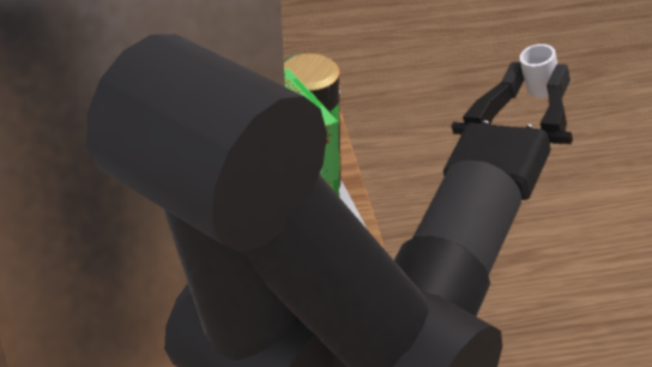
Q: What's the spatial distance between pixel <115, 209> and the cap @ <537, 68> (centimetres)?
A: It comes to 34.5 centimetres.
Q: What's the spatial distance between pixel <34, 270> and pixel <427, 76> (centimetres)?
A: It comes to 171.9 centimetres.
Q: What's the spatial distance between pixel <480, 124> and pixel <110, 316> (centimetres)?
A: It comes to 30.0 centimetres.
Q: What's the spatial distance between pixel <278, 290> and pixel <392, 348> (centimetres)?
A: It comes to 8.3 centimetres.
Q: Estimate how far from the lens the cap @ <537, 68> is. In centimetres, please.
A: Looks like 85.1 centimetres.
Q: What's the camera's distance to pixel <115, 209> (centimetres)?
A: Maybe 70.7 centimetres.
